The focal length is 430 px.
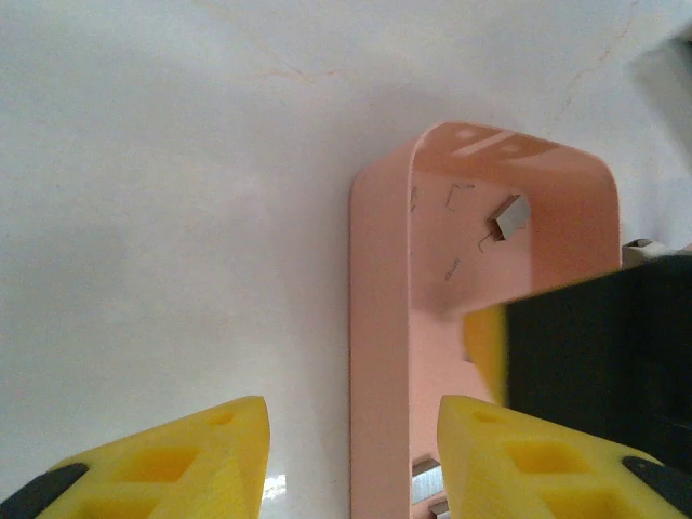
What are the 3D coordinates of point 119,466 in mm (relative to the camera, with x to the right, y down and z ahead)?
(-34, 31, 63)

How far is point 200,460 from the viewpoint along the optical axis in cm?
6.5

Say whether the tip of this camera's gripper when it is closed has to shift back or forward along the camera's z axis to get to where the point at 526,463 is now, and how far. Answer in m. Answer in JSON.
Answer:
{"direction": "back", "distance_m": 0.023}

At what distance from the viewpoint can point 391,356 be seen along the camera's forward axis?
0.138 metres

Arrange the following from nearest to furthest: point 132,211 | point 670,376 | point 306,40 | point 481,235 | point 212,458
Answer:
point 212,458
point 670,376
point 132,211
point 306,40
point 481,235

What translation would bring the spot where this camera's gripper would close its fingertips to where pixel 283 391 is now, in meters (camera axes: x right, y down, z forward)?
(-0.024, 0.013, 0.059)

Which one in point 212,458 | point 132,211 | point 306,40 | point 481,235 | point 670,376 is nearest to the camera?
point 212,458

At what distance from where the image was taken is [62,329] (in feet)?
0.383

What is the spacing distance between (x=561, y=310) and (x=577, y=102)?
0.195m

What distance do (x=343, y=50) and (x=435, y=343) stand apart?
129 mm

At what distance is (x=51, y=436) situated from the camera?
0.115 meters

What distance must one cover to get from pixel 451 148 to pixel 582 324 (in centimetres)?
9.0

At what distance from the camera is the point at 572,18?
25.7 cm

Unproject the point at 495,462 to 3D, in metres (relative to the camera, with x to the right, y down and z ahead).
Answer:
(0.022, 0.030, 0.063)

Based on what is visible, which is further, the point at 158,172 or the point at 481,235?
the point at 481,235

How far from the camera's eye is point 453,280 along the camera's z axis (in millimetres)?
197

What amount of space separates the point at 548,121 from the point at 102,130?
225 mm

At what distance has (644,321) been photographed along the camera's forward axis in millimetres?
107

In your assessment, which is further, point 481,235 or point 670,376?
point 481,235

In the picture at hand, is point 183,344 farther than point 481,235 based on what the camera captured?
No

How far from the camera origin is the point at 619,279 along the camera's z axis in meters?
0.109

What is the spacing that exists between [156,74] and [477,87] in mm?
149

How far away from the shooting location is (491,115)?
0.705ft

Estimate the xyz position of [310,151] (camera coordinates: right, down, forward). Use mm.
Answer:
(-13, -40, 159)

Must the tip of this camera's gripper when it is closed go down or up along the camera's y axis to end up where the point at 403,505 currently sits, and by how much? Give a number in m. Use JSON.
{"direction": "down", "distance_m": 0.043}

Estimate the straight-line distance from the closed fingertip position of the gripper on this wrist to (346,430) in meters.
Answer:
0.079

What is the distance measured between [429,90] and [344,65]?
0.046 meters
